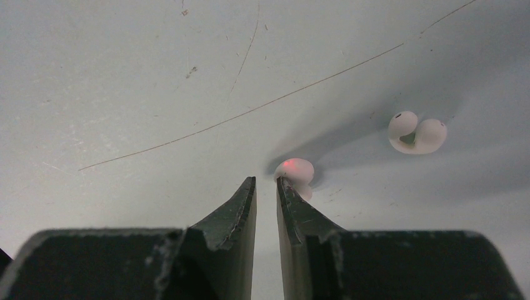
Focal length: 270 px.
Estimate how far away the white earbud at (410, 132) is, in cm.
13.5
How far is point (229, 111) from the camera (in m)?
0.141
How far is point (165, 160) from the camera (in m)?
0.155
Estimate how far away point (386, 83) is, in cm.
13.4
